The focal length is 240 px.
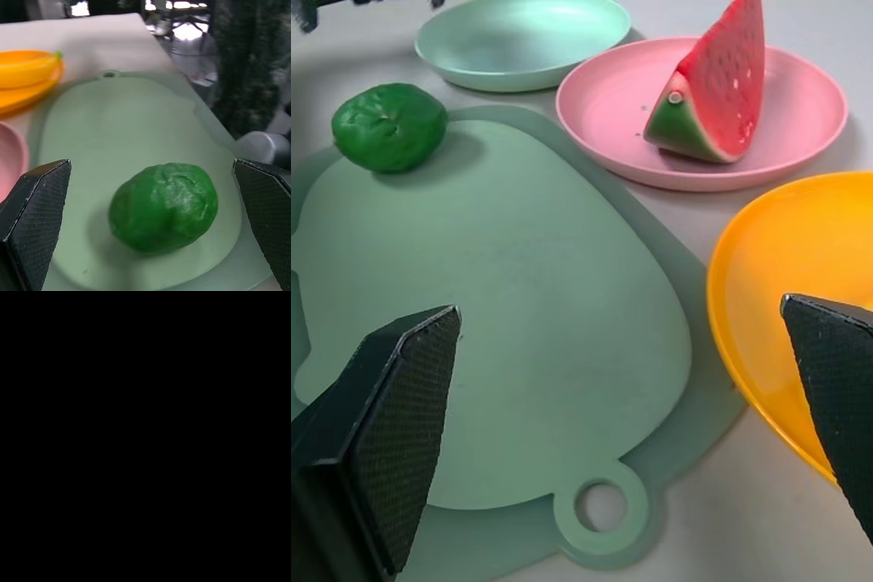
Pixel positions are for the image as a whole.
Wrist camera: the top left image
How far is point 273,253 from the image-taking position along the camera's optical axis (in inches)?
3.05

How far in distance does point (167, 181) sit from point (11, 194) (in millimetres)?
87

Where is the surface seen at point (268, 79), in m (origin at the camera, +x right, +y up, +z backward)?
(0.423, 0.228, -0.847)

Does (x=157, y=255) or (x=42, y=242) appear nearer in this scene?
(x=42, y=242)

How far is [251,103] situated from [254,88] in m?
0.059

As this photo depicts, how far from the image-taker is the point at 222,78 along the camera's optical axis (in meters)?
0.948

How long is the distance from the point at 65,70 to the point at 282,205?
0.366 meters

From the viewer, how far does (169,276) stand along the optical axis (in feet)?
0.474

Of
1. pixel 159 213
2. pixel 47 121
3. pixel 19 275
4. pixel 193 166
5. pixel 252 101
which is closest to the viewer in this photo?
pixel 19 275

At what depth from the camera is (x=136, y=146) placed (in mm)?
232

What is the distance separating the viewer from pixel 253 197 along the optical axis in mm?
89

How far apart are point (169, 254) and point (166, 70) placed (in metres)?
0.281

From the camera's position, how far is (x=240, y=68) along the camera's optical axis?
0.892 m

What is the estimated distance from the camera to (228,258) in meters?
0.151

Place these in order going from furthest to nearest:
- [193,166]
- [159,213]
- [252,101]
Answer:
[252,101] > [193,166] > [159,213]

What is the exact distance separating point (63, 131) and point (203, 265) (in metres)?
0.183

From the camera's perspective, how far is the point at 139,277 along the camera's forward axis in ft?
0.474

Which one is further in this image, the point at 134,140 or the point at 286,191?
the point at 134,140

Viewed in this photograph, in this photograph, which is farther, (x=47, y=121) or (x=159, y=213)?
(x=47, y=121)

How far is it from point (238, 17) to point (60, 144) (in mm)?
813

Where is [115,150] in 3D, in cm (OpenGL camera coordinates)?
(-2.9, -0.5, -22.9)

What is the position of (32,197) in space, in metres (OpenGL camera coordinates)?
(-0.032, -0.015, -0.065)

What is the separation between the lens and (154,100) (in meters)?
0.297
